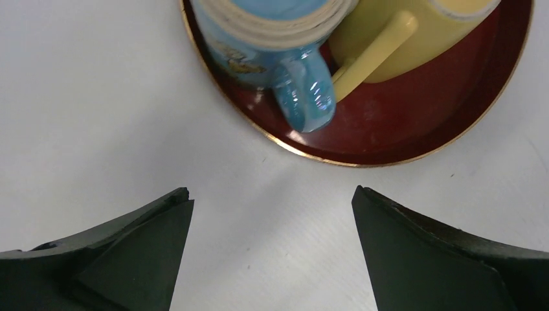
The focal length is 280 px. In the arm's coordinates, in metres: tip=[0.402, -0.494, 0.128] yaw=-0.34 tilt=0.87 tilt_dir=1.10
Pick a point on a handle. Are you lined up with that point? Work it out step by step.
Handle: at (357, 68)
Spot straight below the gripper: (260, 176)
Error right in the image ≈ 0.058 m
Error up in the image ≈ 0.077 m
Image right, in the arm's axes = (cos(yaw), sin(yaw)) = (cos(-0.34), sin(-0.34)) = (0.943, -0.333)
Image up, in the arm's axes = (-sin(yaw), cos(yaw)) = (0.333, 0.943)
Move = error right · image right + error up · image up = 0.058 · (0.943, -0.333) + 0.077 · (0.333, 0.943) = (0.080, 0.053) m
Goal = tip + move = (0.402, -0.494) + (0.080, 0.053) = (0.482, -0.441) m
Length of the move = √(0.080² + 0.053²) = 0.096 m
Lined up (within 0.02 m)? 0.096 ≥ 0.02, so no
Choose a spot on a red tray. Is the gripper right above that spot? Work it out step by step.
Red tray: at (403, 116)
Spot straight below the gripper: (260, 176)
Error right in the image ≈ 0.130 m
Error up in the image ≈ 0.055 m
Image right, in the arm's axes = (cos(yaw), sin(yaw)) = (cos(-0.34), sin(-0.34)) = (0.943, -0.333)
Image up, in the arm's axes = (-sin(yaw), cos(yaw)) = (0.333, 0.943)
Move = error right · image right + error up · image up = 0.130 · (0.943, -0.333) + 0.055 · (0.333, 0.943) = (0.141, 0.009) m
Goal = tip + move = (0.402, -0.494) + (0.141, 0.009) = (0.543, -0.485) m
Length of the move = √(0.141² + 0.009²) = 0.141 m
Lined up (within 0.02 m)? 0.141 ≥ 0.02, so no
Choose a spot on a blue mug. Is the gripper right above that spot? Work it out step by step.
Blue mug: at (265, 35)
Spot straight below the gripper: (260, 176)
Error right in the image ≈ -0.008 m
Error up in the image ≈ 0.074 m
Image right, in the arm's axes = (cos(yaw), sin(yaw)) = (cos(-0.34), sin(-0.34)) = (0.943, -0.333)
Image up, in the arm's axes = (-sin(yaw), cos(yaw)) = (0.333, 0.943)
Move = error right · image right + error up · image up = -0.008 · (0.943, -0.333) + 0.074 · (0.333, 0.943) = (0.017, 0.072) m
Goal = tip + move = (0.402, -0.494) + (0.017, 0.072) = (0.419, -0.422) m
Length of the move = √(0.017² + 0.072²) = 0.074 m
Lined up (within 0.02 m)? 0.074 ≥ 0.02, so no
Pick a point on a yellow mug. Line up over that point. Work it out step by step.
Yellow mug: at (393, 34)
Spot straight below the gripper: (260, 176)
Error right in the image ≈ 0.070 m
Error up in the image ≈ 0.090 m
Image right, in the arm's axes = (cos(yaw), sin(yaw)) = (cos(-0.34), sin(-0.34)) = (0.943, -0.333)
Image up, in the arm's axes = (-sin(yaw), cos(yaw)) = (0.333, 0.943)
Move = error right · image right + error up · image up = 0.070 · (0.943, -0.333) + 0.090 · (0.333, 0.943) = (0.096, 0.062) m
Goal = tip + move = (0.402, -0.494) + (0.096, 0.062) = (0.498, -0.432) m
Length of the move = √(0.096² + 0.062²) = 0.114 m
Already lined up (within 0.02 m)? 0.114 ≥ 0.02, so no
